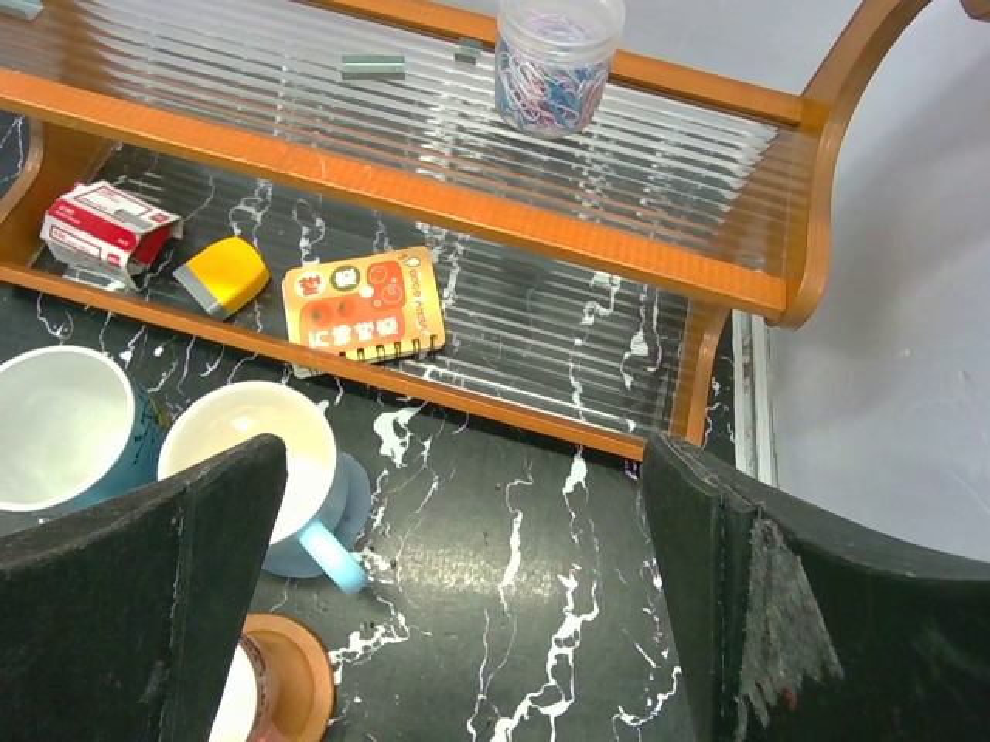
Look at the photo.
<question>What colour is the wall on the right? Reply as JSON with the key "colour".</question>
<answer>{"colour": "white"}</answer>
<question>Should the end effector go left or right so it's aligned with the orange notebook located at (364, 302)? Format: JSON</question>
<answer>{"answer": "left"}</answer>
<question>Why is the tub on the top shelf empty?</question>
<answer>It isn't; it's full of colourful little bands or clips.</answer>
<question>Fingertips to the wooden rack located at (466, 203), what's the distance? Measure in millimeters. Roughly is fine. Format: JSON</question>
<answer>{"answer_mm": 170}</answer>
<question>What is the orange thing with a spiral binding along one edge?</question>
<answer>A small notebook</answer>
